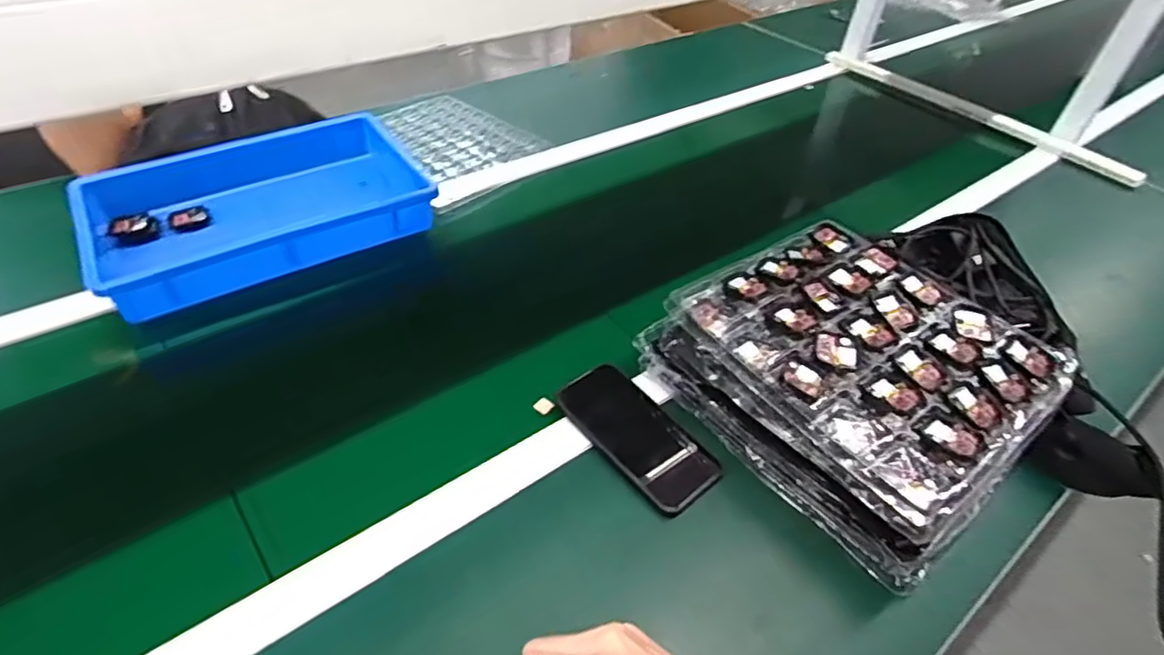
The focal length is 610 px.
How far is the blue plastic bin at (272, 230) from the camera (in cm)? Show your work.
Edges: (80, 270), (433, 183)
True size ≈ 45.7 cm
Size in pixels = sqrt((433 - 80)^2 + (270 - 183)^2) = 364 px
Distance from the camera = focal length * true size / size in pixels = 610 * 45.7 / 364 = 76.6 cm
